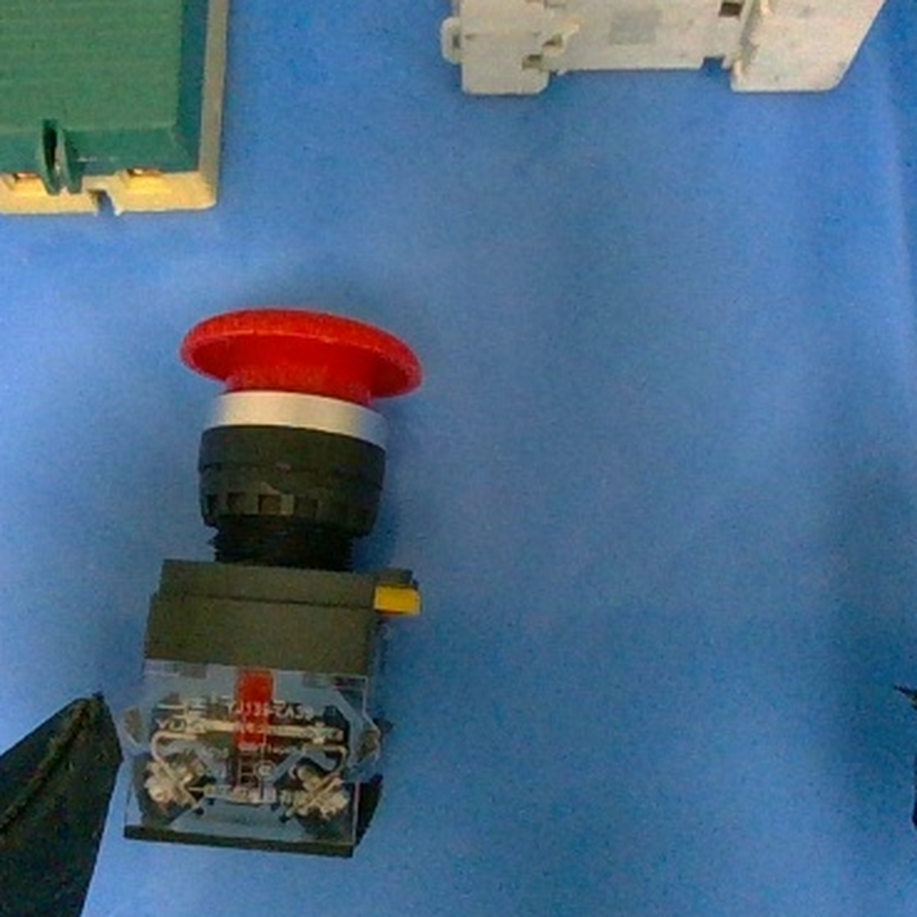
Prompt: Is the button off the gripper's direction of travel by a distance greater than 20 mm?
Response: Yes

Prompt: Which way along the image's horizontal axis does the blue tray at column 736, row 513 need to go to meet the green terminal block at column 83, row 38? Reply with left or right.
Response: Left

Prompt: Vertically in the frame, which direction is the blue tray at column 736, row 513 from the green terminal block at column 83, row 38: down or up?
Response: Down

